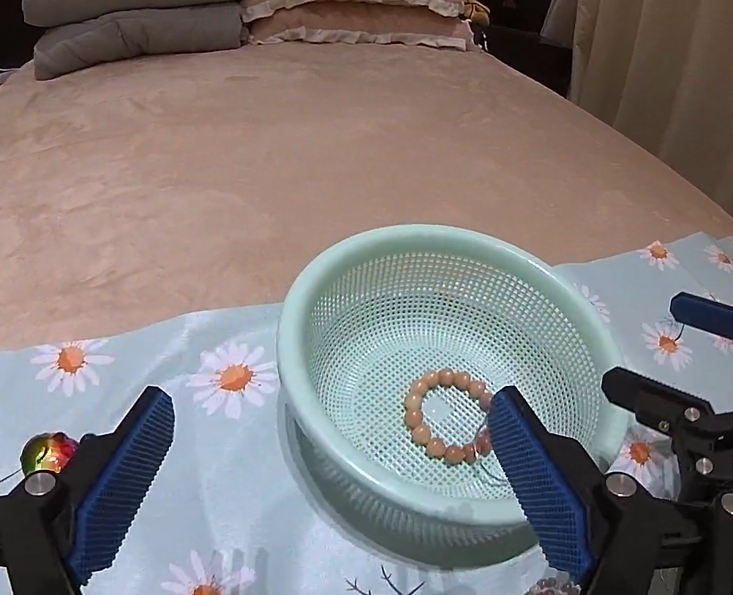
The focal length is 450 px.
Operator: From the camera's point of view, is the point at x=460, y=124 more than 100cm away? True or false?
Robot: False
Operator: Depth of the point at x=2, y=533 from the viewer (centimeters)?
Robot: 5.3cm
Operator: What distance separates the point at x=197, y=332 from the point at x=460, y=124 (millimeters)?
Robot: 555mm
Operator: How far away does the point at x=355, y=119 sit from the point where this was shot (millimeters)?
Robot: 654mm
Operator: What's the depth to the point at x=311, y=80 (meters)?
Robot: 0.797m
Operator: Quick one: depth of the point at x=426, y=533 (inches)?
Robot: 9.0in
